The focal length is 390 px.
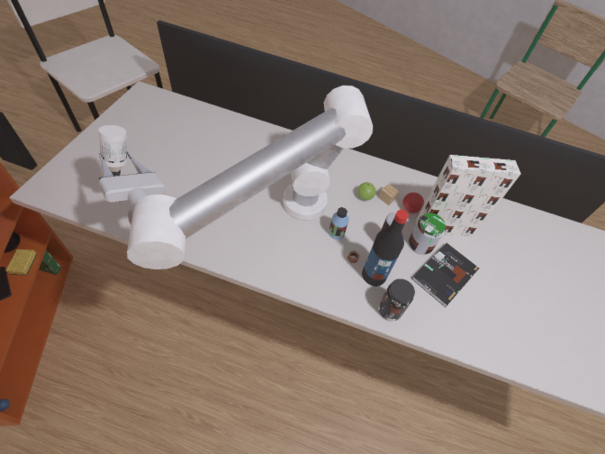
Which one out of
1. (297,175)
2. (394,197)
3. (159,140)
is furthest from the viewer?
(159,140)

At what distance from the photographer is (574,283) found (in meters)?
1.199

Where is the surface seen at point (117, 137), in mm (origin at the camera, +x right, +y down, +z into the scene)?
(-453, -221, 991)

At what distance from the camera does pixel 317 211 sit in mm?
1246

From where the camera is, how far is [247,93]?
67.45 inches

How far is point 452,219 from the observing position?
3.939 ft

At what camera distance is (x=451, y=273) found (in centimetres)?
116.9

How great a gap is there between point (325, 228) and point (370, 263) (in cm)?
23.1

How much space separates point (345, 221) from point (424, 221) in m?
0.237

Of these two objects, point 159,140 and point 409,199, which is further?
point 159,140

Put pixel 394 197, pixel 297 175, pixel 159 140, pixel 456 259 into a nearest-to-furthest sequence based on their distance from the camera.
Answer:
pixel 297 175 → pixel 456 259 → pixel 394 197 → pixel 159 140

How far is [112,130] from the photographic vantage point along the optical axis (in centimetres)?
100.7

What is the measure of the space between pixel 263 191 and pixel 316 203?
0.190 meters

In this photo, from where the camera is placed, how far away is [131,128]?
1.446 meters

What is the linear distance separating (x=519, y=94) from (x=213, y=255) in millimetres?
2107

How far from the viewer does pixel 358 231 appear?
1253 millimetres

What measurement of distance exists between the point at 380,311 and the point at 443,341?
19.1 cm

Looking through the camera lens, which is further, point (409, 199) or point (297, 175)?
point (409, 199)

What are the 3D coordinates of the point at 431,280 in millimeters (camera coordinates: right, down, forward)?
(388, 160, 1150)

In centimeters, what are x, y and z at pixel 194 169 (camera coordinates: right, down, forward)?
(-36.3, -19.5, 135.4)

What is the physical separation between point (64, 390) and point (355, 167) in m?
1.439

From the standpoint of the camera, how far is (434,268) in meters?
1.174
